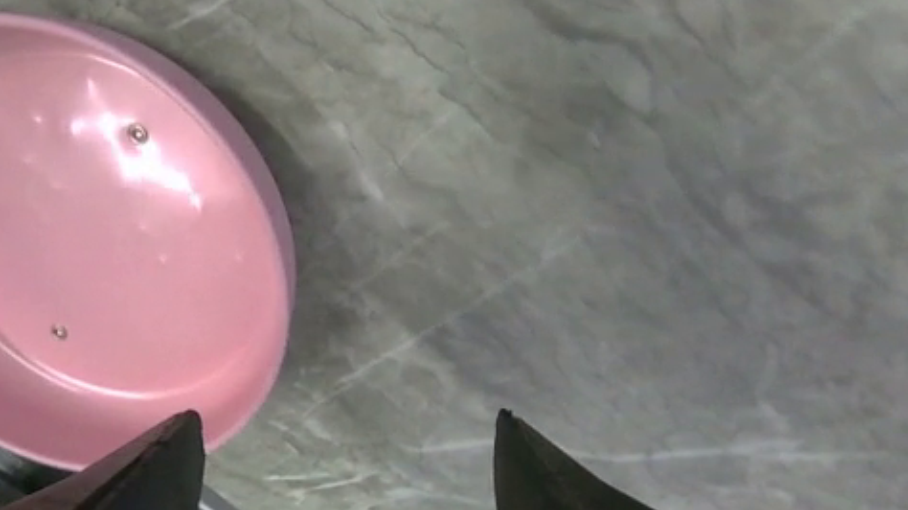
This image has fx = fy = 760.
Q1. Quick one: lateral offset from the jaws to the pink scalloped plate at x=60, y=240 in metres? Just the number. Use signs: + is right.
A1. -0.074

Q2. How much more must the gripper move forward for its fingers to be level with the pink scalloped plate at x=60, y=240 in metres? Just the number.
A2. 0.060

